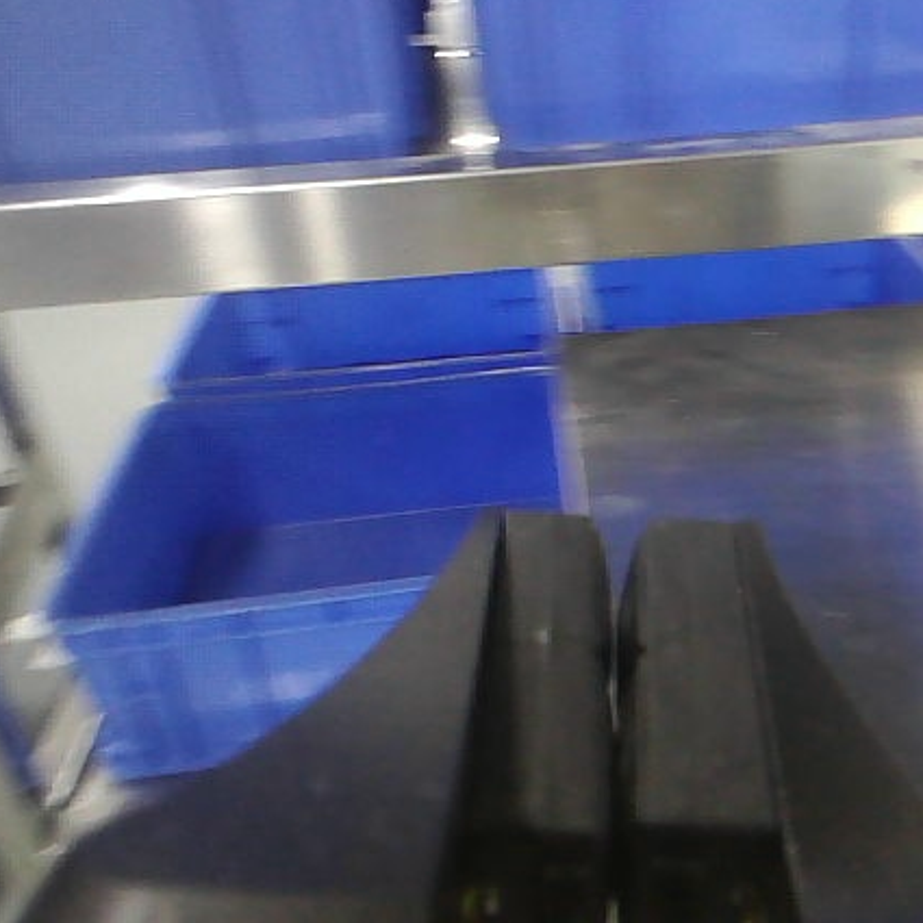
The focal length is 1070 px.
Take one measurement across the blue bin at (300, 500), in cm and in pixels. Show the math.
Physical size: about 44.4 cm
Edges: (78, 673), (466, 373)
Size in the image = sqrt((466 - 78)^2 + (673 - 373)^2) = 490 px
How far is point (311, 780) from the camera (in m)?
0.069
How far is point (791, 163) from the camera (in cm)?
59.5
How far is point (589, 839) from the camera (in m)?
0.077
